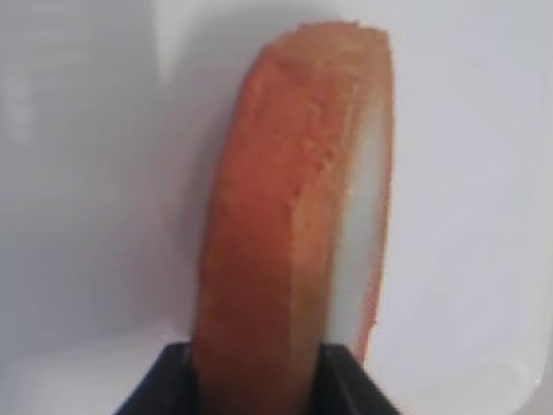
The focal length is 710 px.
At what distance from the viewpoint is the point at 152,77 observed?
0.151 m

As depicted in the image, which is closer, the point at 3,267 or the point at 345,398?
the point at 345,398

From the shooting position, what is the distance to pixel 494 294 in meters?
0.223

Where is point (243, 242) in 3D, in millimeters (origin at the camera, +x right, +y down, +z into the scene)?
(-4, 5, 95)

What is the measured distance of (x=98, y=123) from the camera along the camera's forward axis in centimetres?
14.9

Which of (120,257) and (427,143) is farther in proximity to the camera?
(427,143)

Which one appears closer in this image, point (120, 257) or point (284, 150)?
point (284, 150)

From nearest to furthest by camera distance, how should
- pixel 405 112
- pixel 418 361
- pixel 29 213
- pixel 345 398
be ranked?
pixel 345 398
pixel 29 213
pixel 405 112
pixel 418 361

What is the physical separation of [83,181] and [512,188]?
126 mm

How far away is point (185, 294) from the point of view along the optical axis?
17.1cm

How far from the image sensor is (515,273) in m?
0.224

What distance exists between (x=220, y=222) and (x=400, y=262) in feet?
0.373

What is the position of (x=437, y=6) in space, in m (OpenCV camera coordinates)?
(0.040, -0.050, 0.179)

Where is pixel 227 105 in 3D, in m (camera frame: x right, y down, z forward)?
(-0.011, -0.023, 0.162)

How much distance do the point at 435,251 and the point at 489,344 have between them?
4.5 centimetres

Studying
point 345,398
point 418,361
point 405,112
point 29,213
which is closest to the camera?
point 345,398

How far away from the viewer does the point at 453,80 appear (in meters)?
0.189

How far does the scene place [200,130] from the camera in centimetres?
16.0

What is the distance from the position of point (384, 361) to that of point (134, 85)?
0.368ft

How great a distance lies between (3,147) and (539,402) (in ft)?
0.641

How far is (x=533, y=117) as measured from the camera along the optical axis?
0.206 meters

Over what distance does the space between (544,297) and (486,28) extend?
0.308 feet

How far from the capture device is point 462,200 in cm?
20.4
